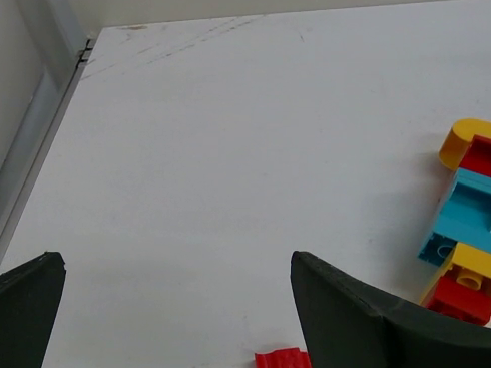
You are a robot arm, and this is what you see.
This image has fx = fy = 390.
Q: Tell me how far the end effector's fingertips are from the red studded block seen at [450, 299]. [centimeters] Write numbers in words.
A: Twenty centimetres.
